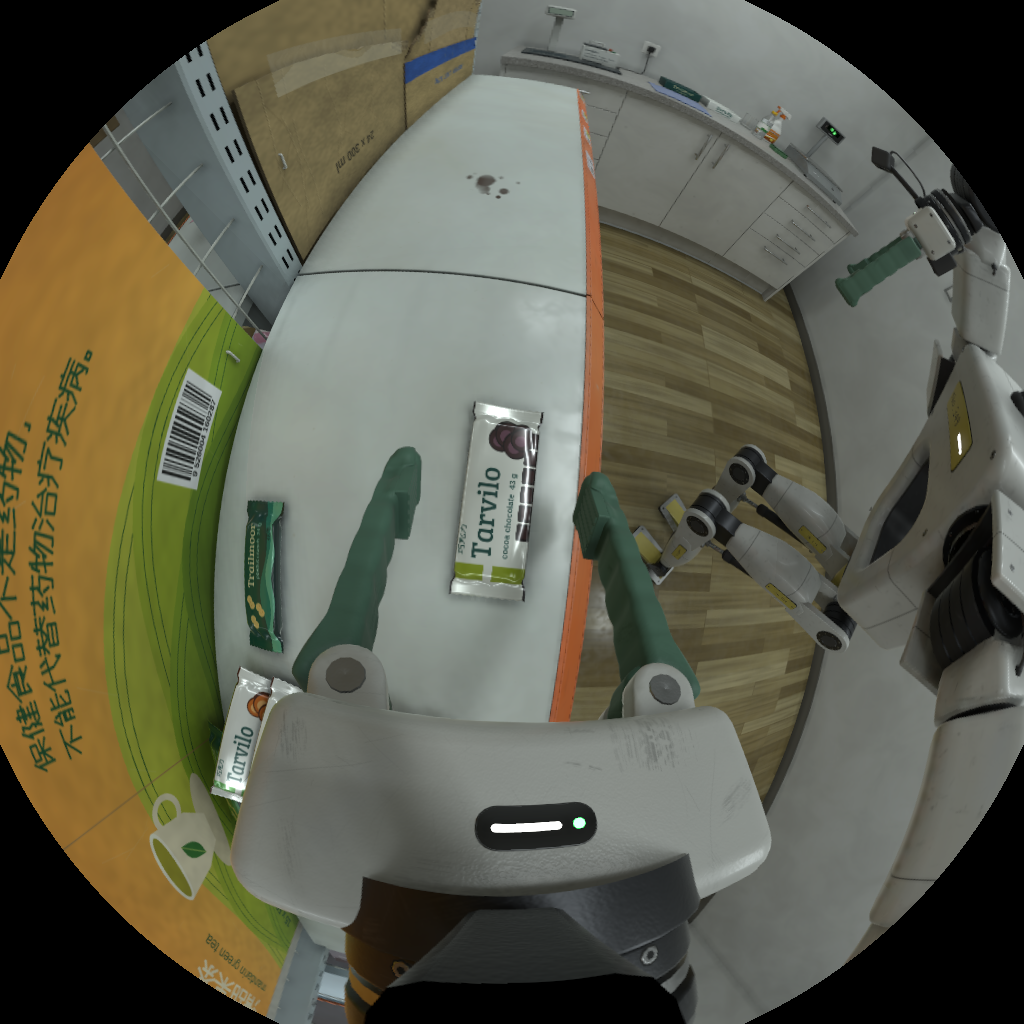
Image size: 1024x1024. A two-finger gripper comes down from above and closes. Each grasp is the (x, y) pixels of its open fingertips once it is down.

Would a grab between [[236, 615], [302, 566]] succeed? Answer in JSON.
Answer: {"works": false, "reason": "blocked"}

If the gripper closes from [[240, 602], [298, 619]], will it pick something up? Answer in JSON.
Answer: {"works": true}

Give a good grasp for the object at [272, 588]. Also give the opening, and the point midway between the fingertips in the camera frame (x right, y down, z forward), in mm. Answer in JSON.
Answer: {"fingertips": [[241, 573], [294, 580]], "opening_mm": 50, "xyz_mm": [-175, 46, 195]}

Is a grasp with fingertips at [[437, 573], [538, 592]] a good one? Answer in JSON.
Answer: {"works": false, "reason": "off_balance"}

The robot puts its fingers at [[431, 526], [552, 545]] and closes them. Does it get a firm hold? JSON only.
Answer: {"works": true}

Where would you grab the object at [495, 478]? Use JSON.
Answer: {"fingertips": [[446, 493], [547, 505]]}

